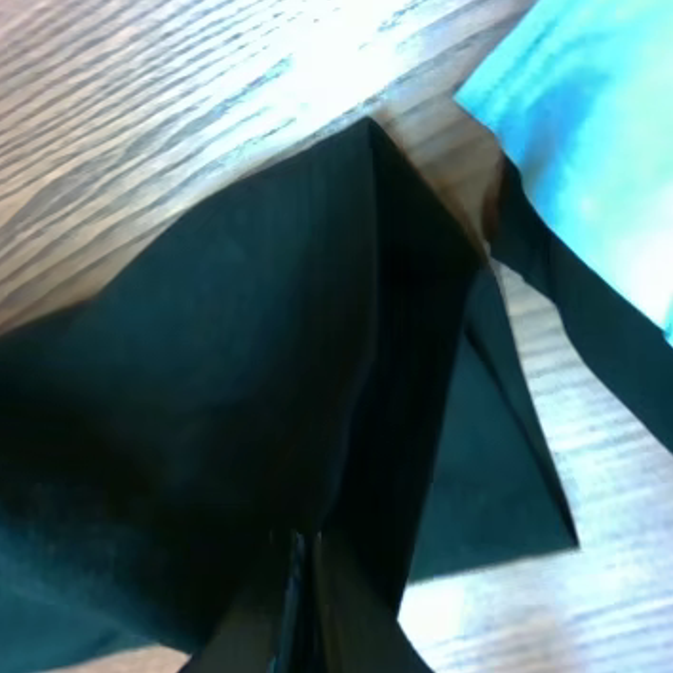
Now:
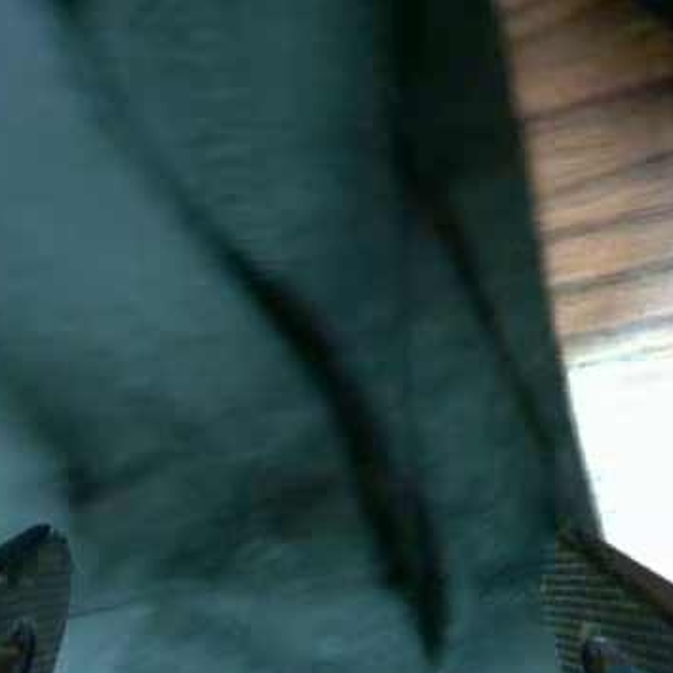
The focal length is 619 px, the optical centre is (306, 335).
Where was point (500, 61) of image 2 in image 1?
[500, 301]
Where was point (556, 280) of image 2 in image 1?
[526, 371]
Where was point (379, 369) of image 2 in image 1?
[461, 408]
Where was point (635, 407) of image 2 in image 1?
[564, 420]
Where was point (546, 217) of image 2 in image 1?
[520, 349]
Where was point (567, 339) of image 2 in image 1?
[533, 393]
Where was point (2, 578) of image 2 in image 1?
on the gripper
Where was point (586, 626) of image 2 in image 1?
on the gripper
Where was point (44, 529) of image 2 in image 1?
on the gripper
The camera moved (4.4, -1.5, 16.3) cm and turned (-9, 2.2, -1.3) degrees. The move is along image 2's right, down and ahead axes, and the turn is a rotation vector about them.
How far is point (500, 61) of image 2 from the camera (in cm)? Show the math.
In image 1: (500, 301)
Lens distortion: small
Without the rotation = (500, 301) rotated by (9, -2.2, 1.3) degrees = (480, 207)
Disparity in y = 207 - 61 = 146 px
Pixels from centre = 207 - 335 = -128 px
Depth = (focal length × move down - pixels from centre × move ahead) / disparity = (619 × (-1.5) - (-128) × 16.3) / 146 = (-928.5 - (-2086.4)) / 146 = 1157.9 / 146 = 7.9 cm
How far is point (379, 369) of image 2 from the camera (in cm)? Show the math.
In image 1: (461, 408)
Lens distortion: small
Without the rotation = (461, 408) rotated by (9, -2.2, 1.3) degrees = (434, 313)
Disparity in y = 313 - 369 = -56 px
Pixels from centre = 313 - 335 = -22 px
Depth = (focal length × move down - pixels from centre × move ahead) / disparity = (619 × (-1.5) - (-22) × 16.3) / (-56) = (-928.5 - (-358.6)) / (-56) = -569.9 / (-56) = 10.2 cm
